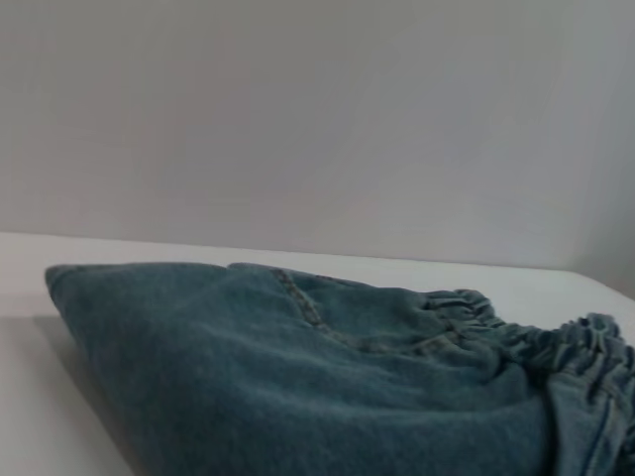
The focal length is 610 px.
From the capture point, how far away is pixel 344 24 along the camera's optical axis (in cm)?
41.9

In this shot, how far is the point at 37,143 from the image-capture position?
0.353 metres

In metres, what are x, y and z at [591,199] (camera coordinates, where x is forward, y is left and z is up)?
(0.684, -0.299, 0.043)

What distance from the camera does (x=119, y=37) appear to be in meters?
0.348

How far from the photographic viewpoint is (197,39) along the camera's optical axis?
372 millimetres

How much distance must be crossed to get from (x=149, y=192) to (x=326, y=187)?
0.456 feet

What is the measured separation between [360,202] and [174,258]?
16.7 cm

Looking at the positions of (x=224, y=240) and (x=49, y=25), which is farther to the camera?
(x=224, y=240)

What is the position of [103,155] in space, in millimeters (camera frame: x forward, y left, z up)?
(376, 131, 50)

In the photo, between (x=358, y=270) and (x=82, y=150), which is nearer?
(x=82, y=150)

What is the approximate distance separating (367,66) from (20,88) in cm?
23.0

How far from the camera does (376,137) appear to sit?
48.1 centimetres

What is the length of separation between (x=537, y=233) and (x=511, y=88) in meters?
0.190

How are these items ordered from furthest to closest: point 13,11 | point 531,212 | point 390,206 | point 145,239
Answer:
point 531,212 > point 390,206 > point 145,239 > point 13,11

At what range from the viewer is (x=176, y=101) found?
38.3 centimetres

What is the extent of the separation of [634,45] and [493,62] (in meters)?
0.185

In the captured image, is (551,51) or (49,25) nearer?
(49,25)

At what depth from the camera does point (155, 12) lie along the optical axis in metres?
0.352

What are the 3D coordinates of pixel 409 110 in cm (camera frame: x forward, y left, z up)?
(48.5, -7.2, 10.0)

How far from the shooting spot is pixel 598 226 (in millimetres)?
720

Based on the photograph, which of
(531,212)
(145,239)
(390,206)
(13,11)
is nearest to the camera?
(13,11)

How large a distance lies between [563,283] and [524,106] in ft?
0.726

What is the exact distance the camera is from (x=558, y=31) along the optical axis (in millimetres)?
532
